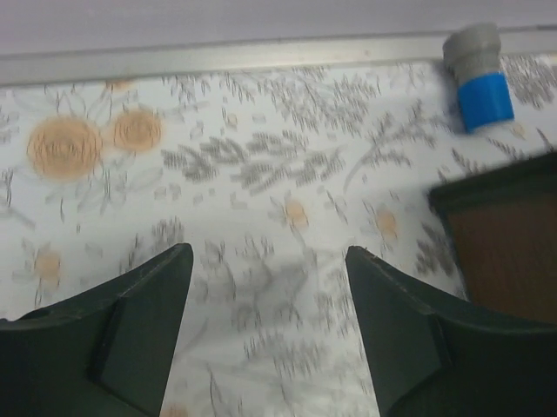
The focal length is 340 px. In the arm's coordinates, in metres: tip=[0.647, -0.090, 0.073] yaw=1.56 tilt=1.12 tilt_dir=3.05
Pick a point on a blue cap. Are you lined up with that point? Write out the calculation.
Blue cap: pixel (484, 95)
Where the gripper would land if lowered straight down: (256, 263)
Error right in the image ≈ 0.143 m
Error up in the image ≈ 0.107 m
Image right, in the arm's axes = (cos(yaw), sin(yaw)) = (cos(1.56), sin(1.56)) = (0.011, 1.000)
Image up, in the arm's axes = (-sin(yaw), cos(yaw)) = (-1.000, 0.011)
Move = error right × image right + error up × image up = 0.143 × (0.011, 1.000) + 0.107 × (-1.000, 0.011) = (-0.105, 0.144) m
Target = tip + move = (0.647, -0.090) + (-0.105, 0.144) = (0.542, 0.054) m
Length of the move = √((-0.105)² + 0.144²) = 0.178 m
Lined up (within 0.02 m)? 0.178 ≥ 0.02, so no
